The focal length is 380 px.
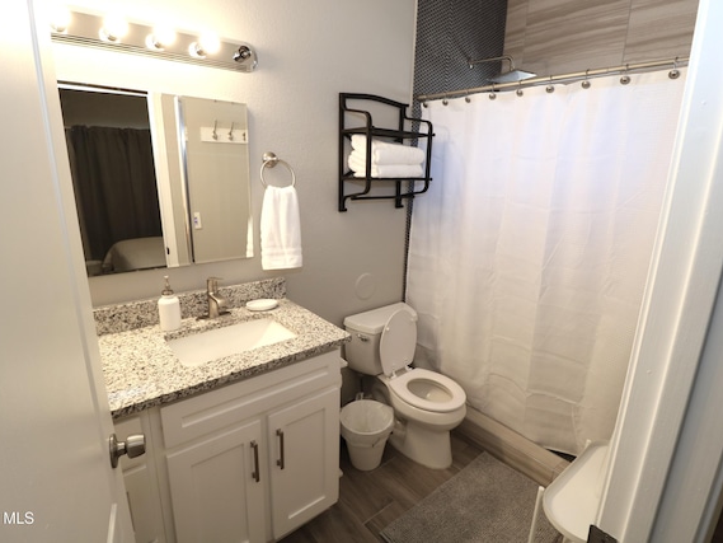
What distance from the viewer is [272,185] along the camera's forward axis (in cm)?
174

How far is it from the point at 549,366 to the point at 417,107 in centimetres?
160

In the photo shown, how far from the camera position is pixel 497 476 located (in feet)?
6.64

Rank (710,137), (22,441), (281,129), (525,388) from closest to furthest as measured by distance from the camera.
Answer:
(22,441) → (710,137) → (281,129) → (525,388)

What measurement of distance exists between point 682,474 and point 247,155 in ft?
5.36

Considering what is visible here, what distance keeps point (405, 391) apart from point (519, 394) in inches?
24.4

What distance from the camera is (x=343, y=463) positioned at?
2.06m

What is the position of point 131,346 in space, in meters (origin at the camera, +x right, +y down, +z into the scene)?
(-0.82, 0.27, 1.32)

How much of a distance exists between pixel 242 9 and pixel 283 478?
1836mm

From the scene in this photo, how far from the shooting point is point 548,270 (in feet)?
6.14

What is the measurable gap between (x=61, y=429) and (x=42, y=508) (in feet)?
0.32

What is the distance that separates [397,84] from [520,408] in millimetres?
1893

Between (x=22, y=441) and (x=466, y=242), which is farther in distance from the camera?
(x=466, y=242)

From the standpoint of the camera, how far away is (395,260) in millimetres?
2381

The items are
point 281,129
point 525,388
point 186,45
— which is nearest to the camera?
point 186,45

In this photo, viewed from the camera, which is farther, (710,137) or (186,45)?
(186,45)

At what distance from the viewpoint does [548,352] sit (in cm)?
194

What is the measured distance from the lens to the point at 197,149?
59.7 inches

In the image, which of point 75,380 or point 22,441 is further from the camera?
point 75,380

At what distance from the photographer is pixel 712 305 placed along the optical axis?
40cm

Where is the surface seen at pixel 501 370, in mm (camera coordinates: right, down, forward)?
(779, 554, 2134)

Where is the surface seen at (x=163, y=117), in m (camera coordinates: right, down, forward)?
(-0.75, -0.58, 1.41)

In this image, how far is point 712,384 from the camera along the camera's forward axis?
41cm
